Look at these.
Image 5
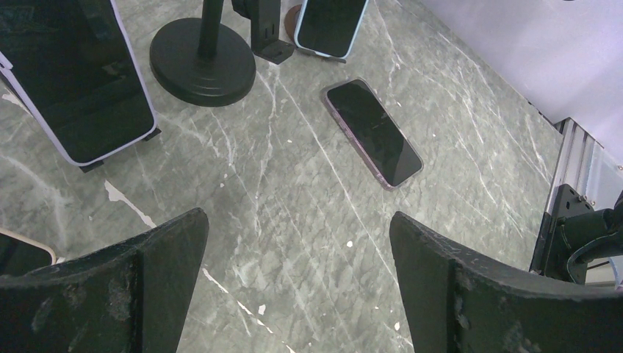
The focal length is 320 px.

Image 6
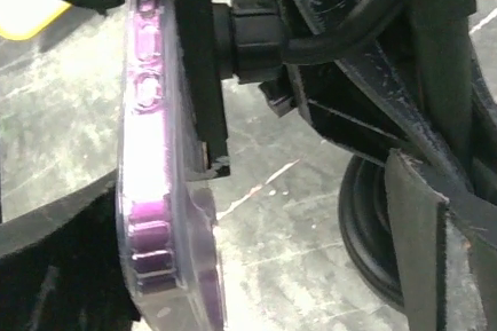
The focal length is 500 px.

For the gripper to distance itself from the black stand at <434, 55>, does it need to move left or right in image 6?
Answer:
left
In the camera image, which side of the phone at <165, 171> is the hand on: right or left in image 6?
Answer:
right
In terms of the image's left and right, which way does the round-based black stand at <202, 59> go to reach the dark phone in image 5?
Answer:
right
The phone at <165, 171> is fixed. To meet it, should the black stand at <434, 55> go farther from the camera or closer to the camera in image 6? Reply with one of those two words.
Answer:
closer
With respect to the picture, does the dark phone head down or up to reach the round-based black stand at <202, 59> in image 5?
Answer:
up
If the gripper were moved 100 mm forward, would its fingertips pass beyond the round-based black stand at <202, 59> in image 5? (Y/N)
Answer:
N
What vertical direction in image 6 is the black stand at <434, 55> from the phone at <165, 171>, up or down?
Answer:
up
